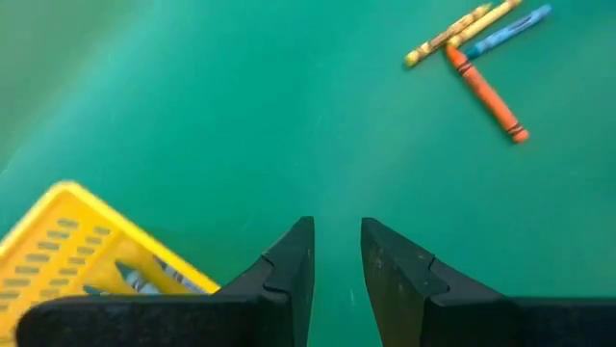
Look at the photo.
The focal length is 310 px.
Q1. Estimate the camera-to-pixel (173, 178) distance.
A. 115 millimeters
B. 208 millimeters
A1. B

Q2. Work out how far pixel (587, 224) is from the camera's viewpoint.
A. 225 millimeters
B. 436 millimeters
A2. A

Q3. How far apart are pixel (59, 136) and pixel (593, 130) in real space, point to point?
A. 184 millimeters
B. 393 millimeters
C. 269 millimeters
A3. B

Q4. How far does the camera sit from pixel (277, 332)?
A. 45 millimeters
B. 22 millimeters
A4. A

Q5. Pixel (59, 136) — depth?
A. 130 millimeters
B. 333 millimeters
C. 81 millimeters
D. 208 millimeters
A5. D

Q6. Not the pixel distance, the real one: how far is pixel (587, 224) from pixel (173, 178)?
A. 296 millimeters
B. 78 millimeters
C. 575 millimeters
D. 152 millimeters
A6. A

